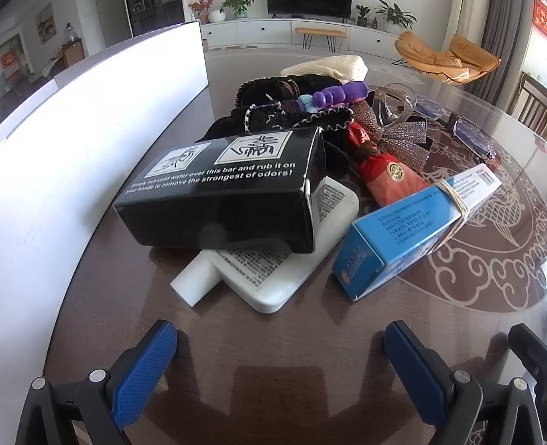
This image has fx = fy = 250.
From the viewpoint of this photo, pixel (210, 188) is 10 cm away.
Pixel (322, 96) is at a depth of 19 cm.
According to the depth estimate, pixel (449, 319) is 11 cm from the camera.
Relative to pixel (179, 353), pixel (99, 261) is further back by 3 cm.
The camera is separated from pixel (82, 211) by 15 cm.
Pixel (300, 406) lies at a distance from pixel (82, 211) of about 20 cm.
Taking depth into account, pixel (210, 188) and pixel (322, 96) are 15 cm apart.
